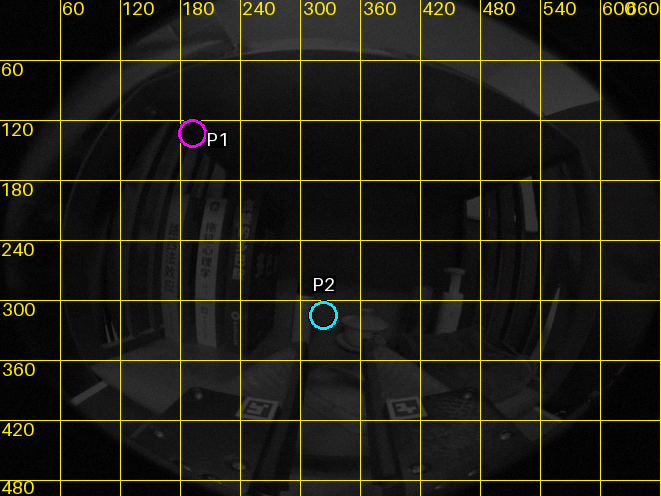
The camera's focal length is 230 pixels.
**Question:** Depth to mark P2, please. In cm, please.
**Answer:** 43.8

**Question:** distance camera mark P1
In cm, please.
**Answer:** 27.1

